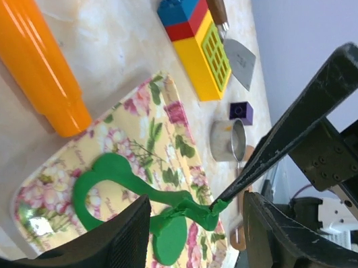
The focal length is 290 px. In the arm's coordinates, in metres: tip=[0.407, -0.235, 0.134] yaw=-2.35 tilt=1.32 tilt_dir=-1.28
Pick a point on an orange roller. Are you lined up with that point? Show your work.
Orange roller: pixel (25, 61)
Going straight down, the gripper lands at: (56, 200)
Offset right in the image ≈ -0.046 m
Offset up in the image ≈ 0.077 m
Image right, in the arm's axes = (cos(yaw), sin(yaw)) = (cos(-2.35), sin(-2.35)) = (-0.703, -0.711)
Image up, in the arm's axes = (-sin(yaw), cos(yaw)) = (0.711, -0.703)
Move = offset right × image right + offset up × image up = -0.046 × (-0.703, -0.711) + 0.077 × (0.711, -0.703) = (0.087, -0.021) m
Goal = tip + move = (0.407, -0.235) + (0.087, -0.021) = (0.494, -0.256) m
Length of the move = √(0.087² + (-0.021)²) = 0.089 m
Lined up (within 0.02 m)? 0.089 ≥ 0.02, so no
